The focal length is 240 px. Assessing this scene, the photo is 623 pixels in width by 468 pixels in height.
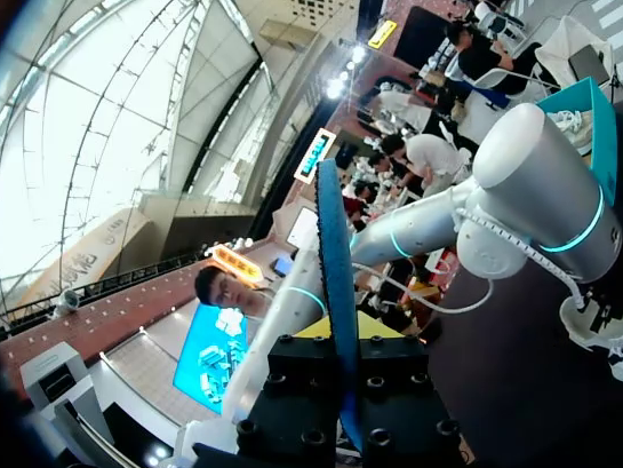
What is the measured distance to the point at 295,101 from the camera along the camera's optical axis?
5786mm

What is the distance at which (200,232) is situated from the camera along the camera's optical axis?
5.838 metres

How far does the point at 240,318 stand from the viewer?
4.784 feet

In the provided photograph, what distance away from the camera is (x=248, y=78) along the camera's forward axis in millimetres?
4879

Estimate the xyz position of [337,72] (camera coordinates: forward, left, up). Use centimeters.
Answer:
(563.5, -57.4, 450.7)

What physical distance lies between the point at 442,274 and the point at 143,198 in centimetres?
499.9

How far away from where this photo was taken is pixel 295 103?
585.9cm

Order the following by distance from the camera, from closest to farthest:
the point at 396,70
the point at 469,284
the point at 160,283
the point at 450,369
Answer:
the point at 450,369, the point at 469,284, the point at 160,283, the point at 396,70

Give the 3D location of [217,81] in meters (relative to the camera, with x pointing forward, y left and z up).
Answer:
(4.247, 2.207, 3.253)

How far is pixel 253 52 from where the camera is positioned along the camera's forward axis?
4.476 metres

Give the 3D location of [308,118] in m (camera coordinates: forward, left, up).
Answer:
(6.856, 0.199, 3.550)

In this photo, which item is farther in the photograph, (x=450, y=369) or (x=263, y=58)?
(x=263, y=58)

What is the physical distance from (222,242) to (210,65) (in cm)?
470.7

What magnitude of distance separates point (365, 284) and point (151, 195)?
4.304m

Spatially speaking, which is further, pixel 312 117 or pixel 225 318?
pixel 312 117

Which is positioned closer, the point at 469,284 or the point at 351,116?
the point at 469,284

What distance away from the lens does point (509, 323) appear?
16.88 inches

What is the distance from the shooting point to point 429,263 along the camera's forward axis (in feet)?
6.723

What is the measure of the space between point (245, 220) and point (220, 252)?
7.160ft

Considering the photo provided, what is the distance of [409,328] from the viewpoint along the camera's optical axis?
180.4cm

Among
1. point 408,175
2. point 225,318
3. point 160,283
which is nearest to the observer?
point 225,318

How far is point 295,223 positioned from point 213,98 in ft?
14.663

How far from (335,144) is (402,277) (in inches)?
218.45
